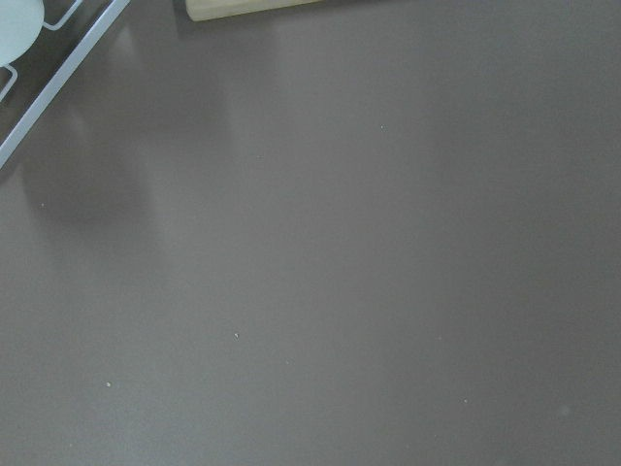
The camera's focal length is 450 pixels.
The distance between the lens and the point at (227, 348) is 14.1 inches.
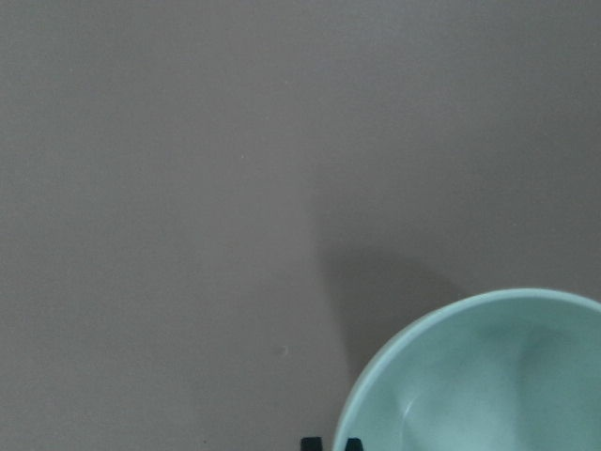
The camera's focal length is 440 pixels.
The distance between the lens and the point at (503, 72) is 8.4 inches.
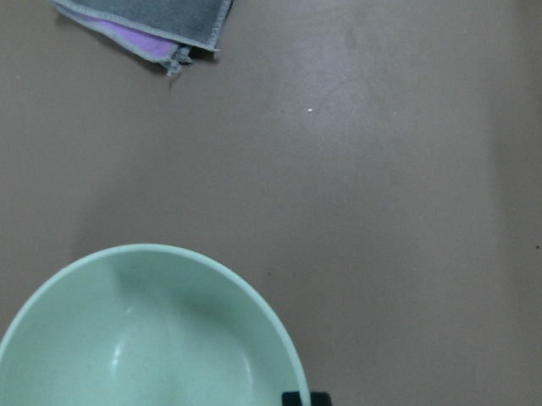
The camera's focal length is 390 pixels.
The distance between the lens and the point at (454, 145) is 11.6 inches.
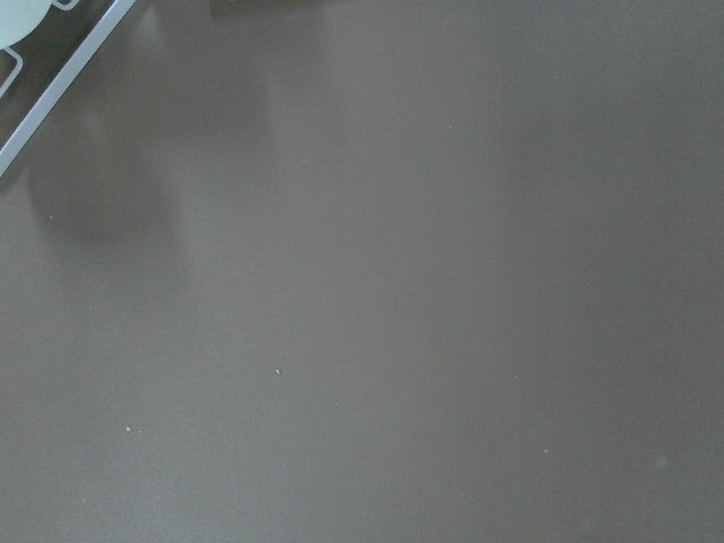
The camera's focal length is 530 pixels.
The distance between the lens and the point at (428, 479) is 14.0 inches.
